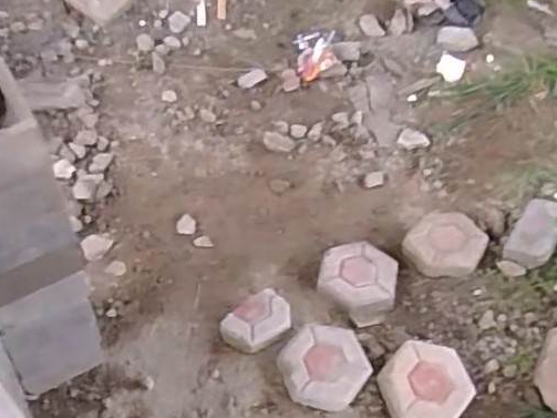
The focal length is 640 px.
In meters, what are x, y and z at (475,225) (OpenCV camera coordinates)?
(0.547, 0.050, 1.839)

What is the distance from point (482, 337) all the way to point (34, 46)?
1638 mm

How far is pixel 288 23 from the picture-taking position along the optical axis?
2.478 m

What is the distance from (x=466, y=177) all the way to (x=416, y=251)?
1.101 ft

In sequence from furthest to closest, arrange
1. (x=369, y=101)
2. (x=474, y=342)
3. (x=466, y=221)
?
(x=369, y=101), (x=466, y=221), (x=474, y=342)

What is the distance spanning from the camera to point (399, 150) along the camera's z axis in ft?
6.846

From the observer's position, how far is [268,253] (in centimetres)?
189.3

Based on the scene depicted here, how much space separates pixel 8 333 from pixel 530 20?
211.9 cm

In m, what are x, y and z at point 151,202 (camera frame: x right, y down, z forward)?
(-0.393, -0.018, 1.952)

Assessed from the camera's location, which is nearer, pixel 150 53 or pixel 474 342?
pixel 474 342

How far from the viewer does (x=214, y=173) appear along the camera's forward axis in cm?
199.7

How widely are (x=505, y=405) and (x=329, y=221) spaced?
0.711 m

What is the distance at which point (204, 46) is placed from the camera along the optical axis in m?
2.346

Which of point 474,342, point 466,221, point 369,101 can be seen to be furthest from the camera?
point 369,101

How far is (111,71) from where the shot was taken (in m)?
2.176

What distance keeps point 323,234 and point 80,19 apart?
1129 millimetres

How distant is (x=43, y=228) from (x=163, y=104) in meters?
1.049

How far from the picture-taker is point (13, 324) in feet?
4.183

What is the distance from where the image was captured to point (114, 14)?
7.438 feet

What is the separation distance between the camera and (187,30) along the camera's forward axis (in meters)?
2.323

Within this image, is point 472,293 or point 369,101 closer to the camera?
point 472,293

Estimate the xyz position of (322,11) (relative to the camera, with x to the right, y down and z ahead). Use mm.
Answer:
(159, -730, 2476)
